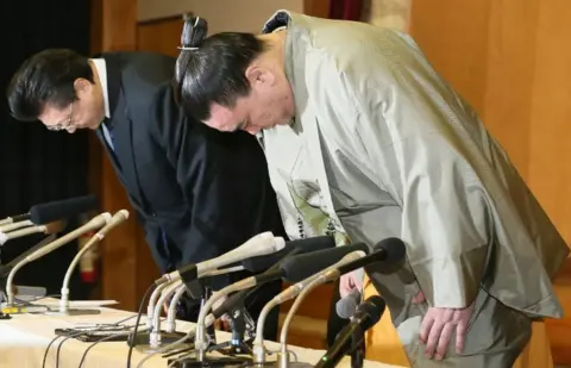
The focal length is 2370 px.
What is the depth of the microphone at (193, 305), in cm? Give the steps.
Opposite edges: (175, 316), (236, 265)
Real size across the line of sight ≈ 20.4 cm
Size in pixels = sqrt((236 - 175)^2 + (316 - 265)^2) = 80 px
Distance = focal length * real size / size in pixels = 2370 * 20.4 / 80 = 604.4 cm
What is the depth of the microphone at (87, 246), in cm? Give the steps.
Opposite edges: (124, 209), (59, 311)
Real size across the line of sight ≈ 34.8 cm
Size in pixels = sqrt((124 - 59)^2 + (311 - 209)^2) = 121 px
Distance = focal length * real size / size in pixels = 2370 * 34.8 / 121 = 681.6 cm
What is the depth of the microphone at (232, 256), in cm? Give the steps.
Opposite edges: (160, 278), (282, 237)
Real size across the line of sight ≈ 31.8 cm
Size in pixels = sqrt((282 - 160)^2 + (278 - 237)^2) = 129 px
Distance = focal length * real size / size in pixels = 2370 * 31.8 / 129 = 584.2 cm
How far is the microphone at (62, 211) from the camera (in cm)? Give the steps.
Opposite edges: (29, 217), (97, 201)
Real size across the line of sight ≈ 20.0 cm
Size in pixels = sqrt((97 - 29)^2 + (217 - 201)^2) = 70 px
Distance = focal length * real size / size in pixels = 2370 * 20.0 / 70 = 677.1 cm
